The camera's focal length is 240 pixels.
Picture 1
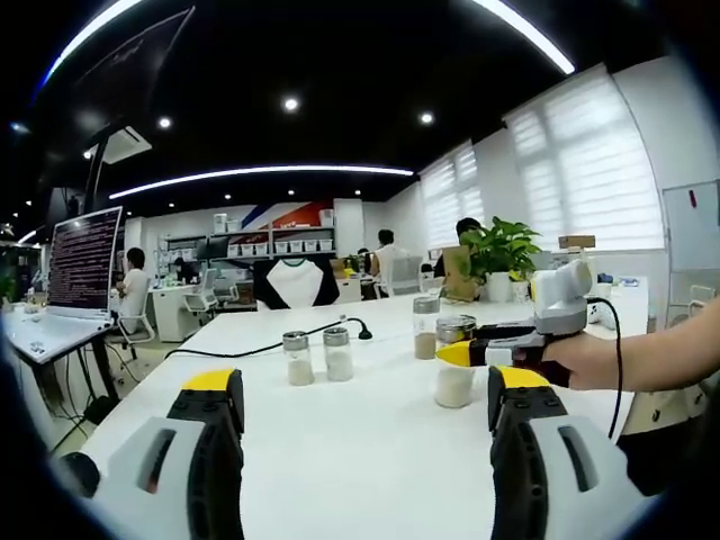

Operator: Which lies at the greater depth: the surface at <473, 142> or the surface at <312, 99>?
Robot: the surface at <473, 142>
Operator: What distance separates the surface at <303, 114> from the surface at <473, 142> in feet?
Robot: Looks like 7.7 feet.
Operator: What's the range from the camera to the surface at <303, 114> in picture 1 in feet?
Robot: Maybe 8.2 feet.
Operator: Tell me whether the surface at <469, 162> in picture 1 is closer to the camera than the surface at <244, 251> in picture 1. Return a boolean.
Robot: True
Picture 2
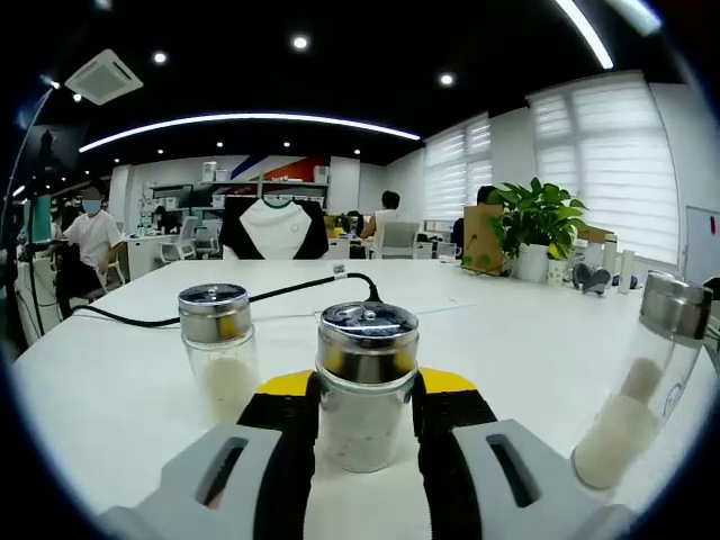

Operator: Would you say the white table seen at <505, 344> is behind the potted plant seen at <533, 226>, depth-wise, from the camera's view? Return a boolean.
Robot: False
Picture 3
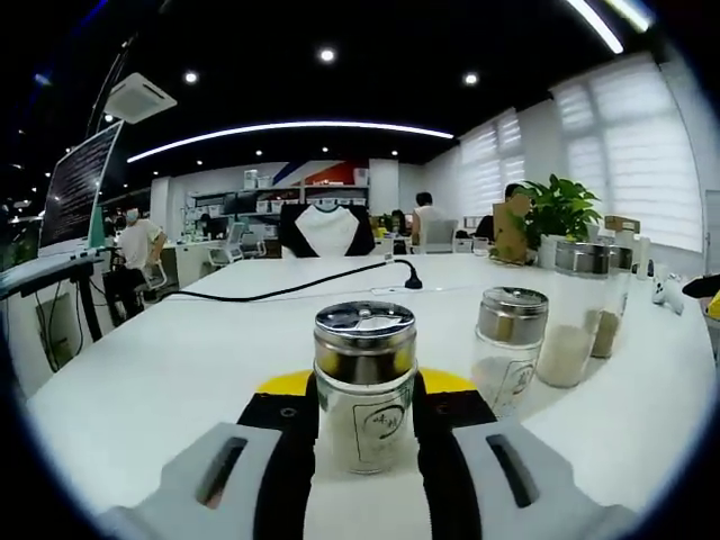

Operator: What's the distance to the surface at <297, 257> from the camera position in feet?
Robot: That's 3.3 feet.
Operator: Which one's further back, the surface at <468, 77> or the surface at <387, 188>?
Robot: The surface at <387, 188>, I'd say.
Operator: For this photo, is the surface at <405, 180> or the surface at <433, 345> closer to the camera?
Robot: The surface at <433, 345>, I think.
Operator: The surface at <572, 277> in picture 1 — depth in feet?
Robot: Around 0.5 feet.
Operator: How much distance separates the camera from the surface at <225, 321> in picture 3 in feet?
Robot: I'd say 0.9 feet.
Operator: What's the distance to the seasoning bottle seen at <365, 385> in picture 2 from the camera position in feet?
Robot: The depth is 0.3 feet.
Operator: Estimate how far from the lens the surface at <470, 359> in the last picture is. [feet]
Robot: Looks like 0.7 feet.
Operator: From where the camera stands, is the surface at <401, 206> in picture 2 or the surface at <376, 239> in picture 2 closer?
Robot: The surface at <376, 239> in picture 2 is in front.
